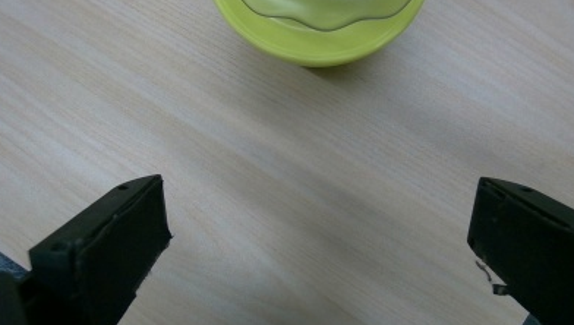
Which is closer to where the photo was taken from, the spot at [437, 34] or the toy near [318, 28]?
The toy near [318, 28]
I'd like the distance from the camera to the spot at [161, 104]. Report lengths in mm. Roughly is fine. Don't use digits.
One hundred sixty-one millimetres
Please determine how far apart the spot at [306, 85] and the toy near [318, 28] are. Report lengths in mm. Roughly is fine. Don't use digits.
Fifty-three millimetres
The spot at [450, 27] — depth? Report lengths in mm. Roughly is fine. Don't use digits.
One hundred fifty-two millimetres
